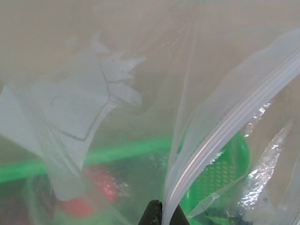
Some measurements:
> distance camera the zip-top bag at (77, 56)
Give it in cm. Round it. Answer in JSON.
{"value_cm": 34}
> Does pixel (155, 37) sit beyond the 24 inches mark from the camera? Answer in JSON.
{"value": false}
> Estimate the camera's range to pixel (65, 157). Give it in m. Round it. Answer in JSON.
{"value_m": 0.34}
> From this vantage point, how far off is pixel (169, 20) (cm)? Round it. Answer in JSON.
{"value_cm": 40}
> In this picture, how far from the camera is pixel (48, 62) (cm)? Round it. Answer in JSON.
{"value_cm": 33}
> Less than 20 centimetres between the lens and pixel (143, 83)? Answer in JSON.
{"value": false}
